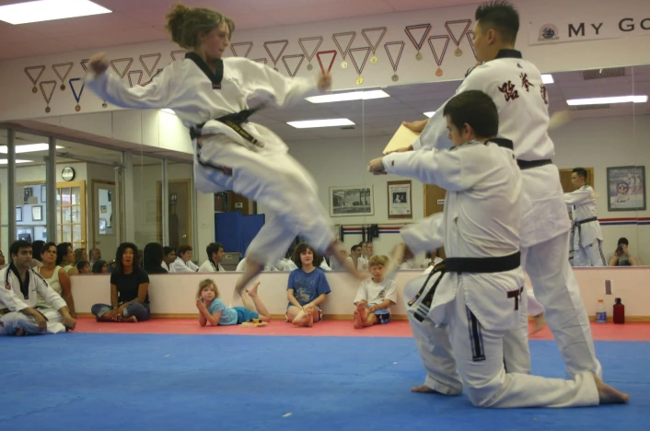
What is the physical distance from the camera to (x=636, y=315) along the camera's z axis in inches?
290

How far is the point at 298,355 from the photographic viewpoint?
5.45 m

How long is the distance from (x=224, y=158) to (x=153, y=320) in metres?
5.83

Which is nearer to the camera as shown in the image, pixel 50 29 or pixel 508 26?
pixel 508 26

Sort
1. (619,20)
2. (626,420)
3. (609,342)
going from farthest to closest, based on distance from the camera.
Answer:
1. (619,20)
2. (609,342)
3. (626,420)

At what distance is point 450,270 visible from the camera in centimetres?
332

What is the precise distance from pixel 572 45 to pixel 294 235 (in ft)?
16.7

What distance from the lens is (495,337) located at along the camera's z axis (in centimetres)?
322

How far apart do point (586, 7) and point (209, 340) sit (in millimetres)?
5313

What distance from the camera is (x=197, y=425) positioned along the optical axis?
3.20m

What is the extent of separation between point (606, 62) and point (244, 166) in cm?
535

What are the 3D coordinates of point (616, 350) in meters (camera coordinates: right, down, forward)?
(2.27, 1.05, 5.30)

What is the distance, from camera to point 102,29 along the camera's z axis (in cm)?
869

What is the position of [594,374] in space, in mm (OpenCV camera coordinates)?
(1340, 790, 3387)

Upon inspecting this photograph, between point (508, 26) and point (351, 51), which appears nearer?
point (508, 26)

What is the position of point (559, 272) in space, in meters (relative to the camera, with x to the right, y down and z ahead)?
(1.16, 0.28, 3.39)

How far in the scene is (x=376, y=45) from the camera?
8.19 metres

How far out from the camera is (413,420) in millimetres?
3169

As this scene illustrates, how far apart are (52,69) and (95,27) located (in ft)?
5.15

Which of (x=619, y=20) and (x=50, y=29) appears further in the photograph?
(x=50, y=29)

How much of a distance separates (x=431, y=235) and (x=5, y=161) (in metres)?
8.55

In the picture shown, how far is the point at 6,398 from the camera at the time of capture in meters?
3.96

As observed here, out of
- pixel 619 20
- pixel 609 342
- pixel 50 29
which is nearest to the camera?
pixel 609 342
